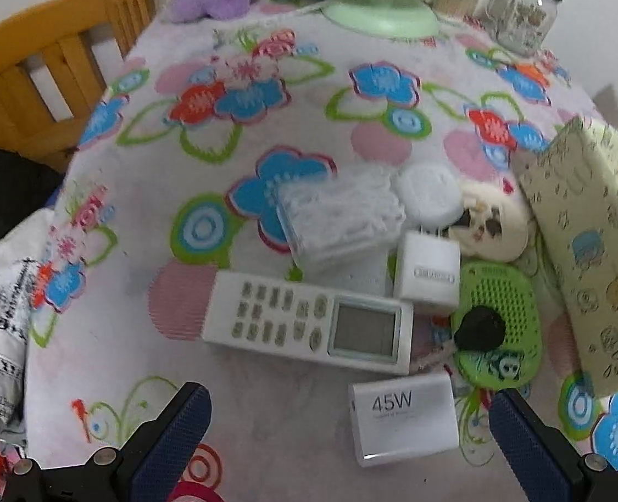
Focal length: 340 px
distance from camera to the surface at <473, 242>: 22.8 centimetres
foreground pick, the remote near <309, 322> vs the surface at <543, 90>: the remote near <309, 322>
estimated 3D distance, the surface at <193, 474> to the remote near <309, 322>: 11.9 centimetres
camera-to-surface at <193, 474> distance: 16.0 centimetres
